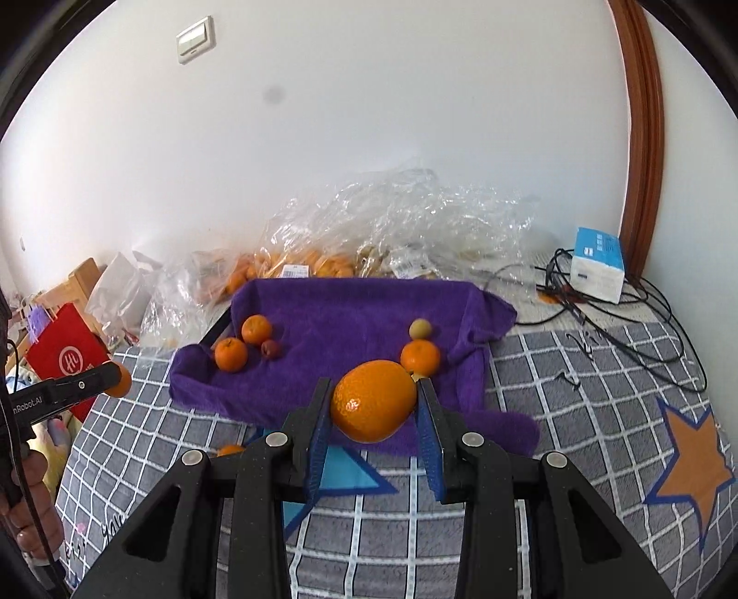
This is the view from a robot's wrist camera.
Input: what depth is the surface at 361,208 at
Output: 43.1 centimeters.
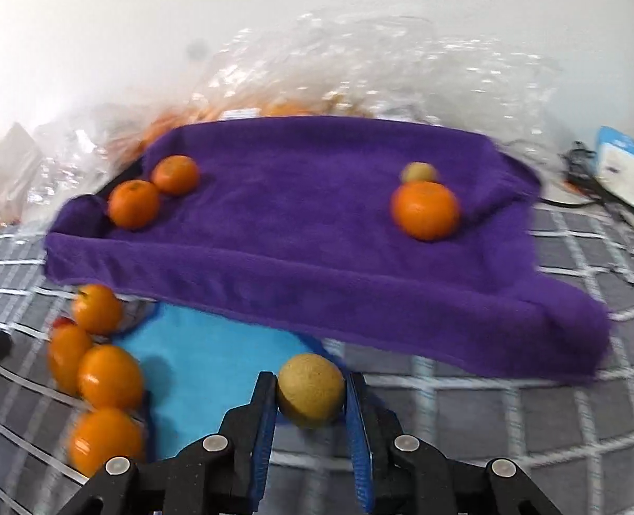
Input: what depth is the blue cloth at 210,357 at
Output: 14.9 centimeters.
